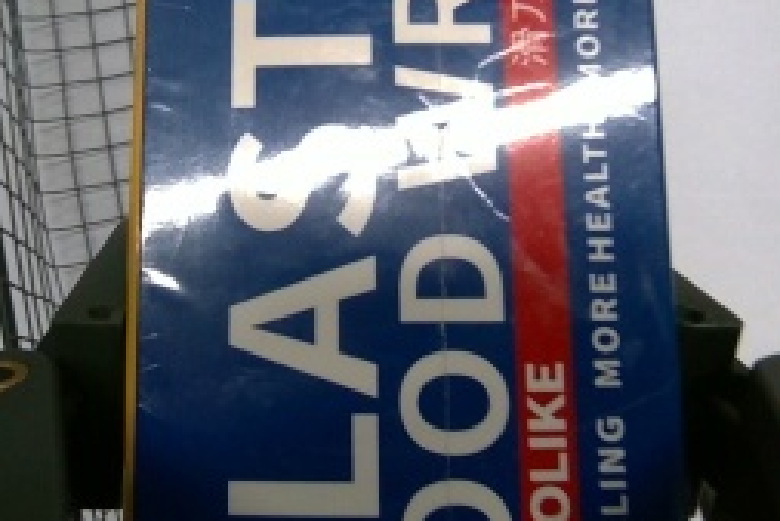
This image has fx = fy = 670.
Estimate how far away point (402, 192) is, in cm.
7.5
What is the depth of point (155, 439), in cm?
7.1
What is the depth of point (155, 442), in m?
0.071
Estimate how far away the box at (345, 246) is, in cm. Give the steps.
Actual span ≈ 5.9 cm
Edge pixels: (131, 246), (667, 246)
Apparent span = 667 − 131 = 536 px
Distance from the camera = focal length × actual span ÷ apparent span = 670 × 5.9 ÷ 536 = 7.4 cm
